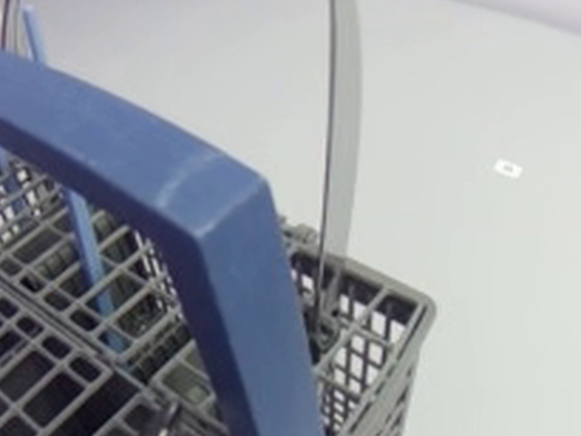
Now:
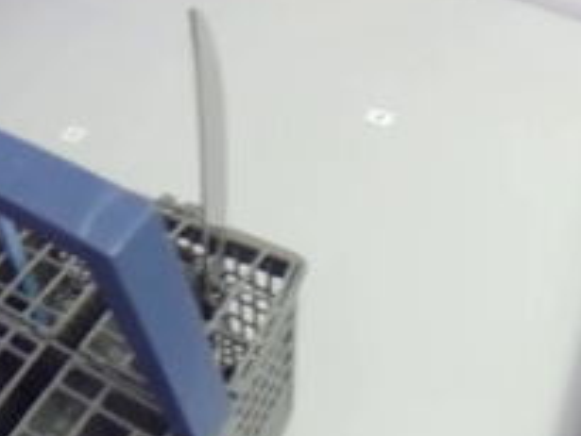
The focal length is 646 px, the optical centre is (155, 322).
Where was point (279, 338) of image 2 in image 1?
[392, 397]
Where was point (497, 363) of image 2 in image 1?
out of view
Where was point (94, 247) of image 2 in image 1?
[176, 223]
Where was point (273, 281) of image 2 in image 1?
[393, 327]
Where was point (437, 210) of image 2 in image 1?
[567, 274]
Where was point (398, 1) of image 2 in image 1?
[528, 51]
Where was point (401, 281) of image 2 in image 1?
[524, 349]
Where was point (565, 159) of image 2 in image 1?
out of view
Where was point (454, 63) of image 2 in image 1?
out of view
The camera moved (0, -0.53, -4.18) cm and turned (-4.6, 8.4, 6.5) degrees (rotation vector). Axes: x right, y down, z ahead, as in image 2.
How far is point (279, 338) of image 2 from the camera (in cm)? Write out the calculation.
In image 1: (392, 397)
Lens distortion: too large to triangulate
Depth: about 22.8 cm
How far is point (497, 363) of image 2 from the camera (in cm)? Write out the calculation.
In image 1: out of view, so can't triangulate
Depth: about 31.6 cm
